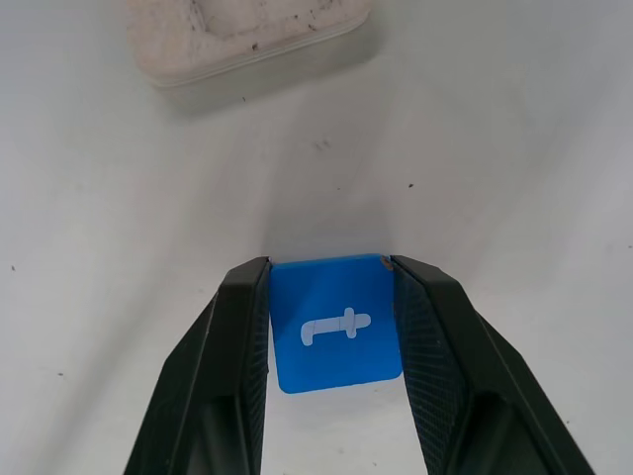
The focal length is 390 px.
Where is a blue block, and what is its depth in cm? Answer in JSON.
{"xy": [334, 336], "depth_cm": 9.7}
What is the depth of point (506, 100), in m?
0.103
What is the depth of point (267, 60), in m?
0.093
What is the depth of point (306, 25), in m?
0.084
